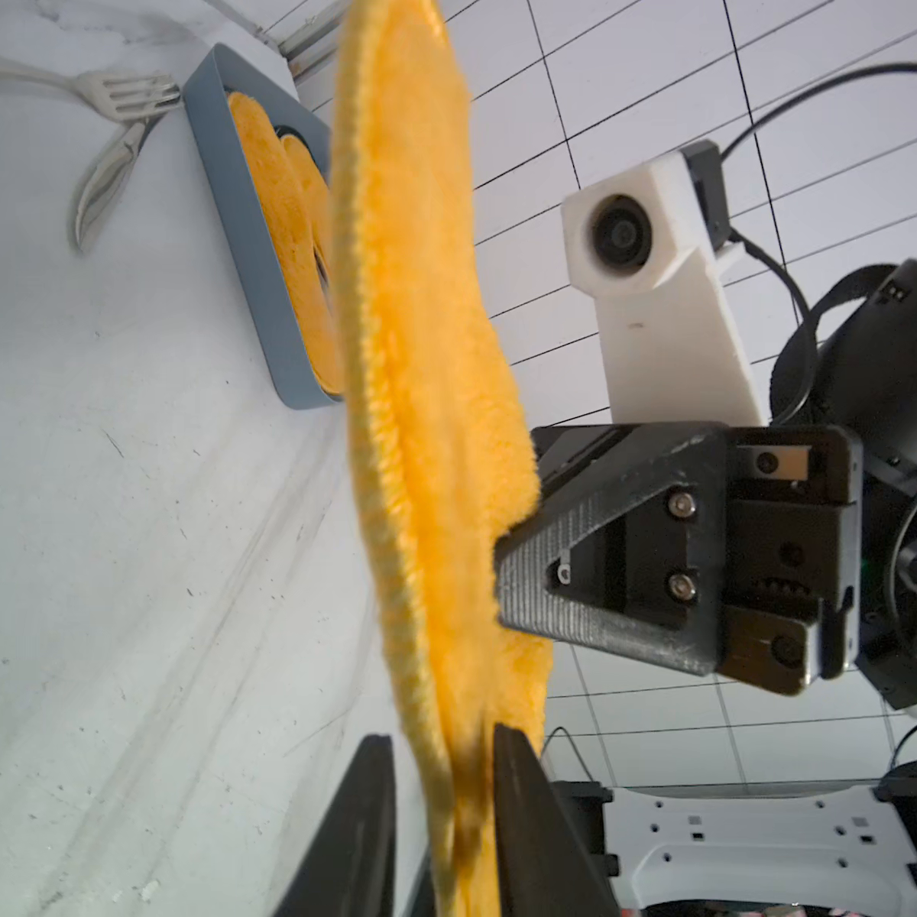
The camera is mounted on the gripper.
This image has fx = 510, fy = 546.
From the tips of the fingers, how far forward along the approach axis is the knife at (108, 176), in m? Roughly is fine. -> Close to 0.29 meters.
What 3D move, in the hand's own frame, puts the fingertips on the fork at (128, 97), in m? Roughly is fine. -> It's 0.20 meters left, 0.14 meters up and 0.34 meters forward in the gripper's frame.
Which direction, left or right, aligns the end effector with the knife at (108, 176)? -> Confirmed: left.
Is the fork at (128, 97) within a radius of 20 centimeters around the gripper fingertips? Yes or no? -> no
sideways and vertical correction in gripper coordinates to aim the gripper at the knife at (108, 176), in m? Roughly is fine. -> You'd move 0.20 meters left and 0.09 meters up.
